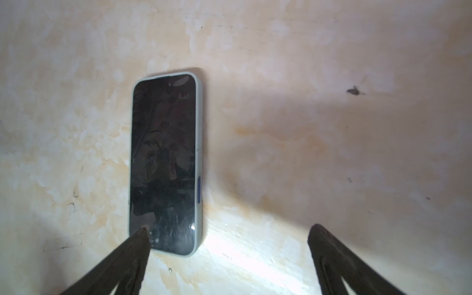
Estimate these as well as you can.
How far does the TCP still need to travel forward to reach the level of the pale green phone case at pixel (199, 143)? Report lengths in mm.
67
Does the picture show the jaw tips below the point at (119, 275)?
No
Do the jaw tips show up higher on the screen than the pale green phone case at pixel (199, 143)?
No
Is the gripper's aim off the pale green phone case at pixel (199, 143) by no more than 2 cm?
No
